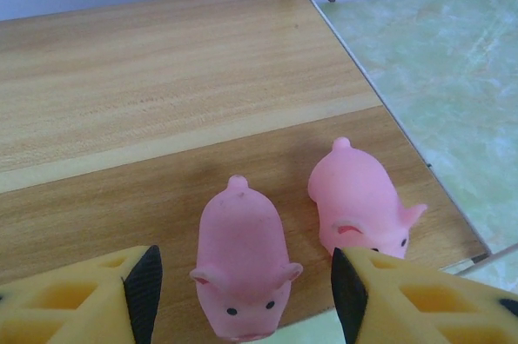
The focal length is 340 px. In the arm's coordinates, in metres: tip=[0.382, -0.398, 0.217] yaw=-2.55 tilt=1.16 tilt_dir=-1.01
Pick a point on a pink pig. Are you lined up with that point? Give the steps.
Pink pig: pixel (245, 274)
Spot straight below the gripper: (246, 249)
Offset right in the picture ~ 0.000 m
Offset up in the picture ~ -0.007 m
Picture right, in the arm's axes = (cos(yaw), sin(yaw)) = (cos(-2.55), sin(-2.55)) = (-0.830, -0.558)
Picture up, in the arm's axes = (-sin(yaw), cos(yaw)) = (0.558, -0.830)
Move = offset right * picture right + offset up * picture up = 0.000 * (-0.830, -0.558) + (-0.007) * (0.558, -0.830) = (-0.004, 0.006) m
New position = tip + move = (0.382, -0.398) + (-0.004, 0.006) = (0.378, -0.392) m
Distance to move = sqrt((-0.004)**2 + 0.006**2) = 0.007 m
Lined up (within 0.02 m)? 0.007 < 0.02, so yes
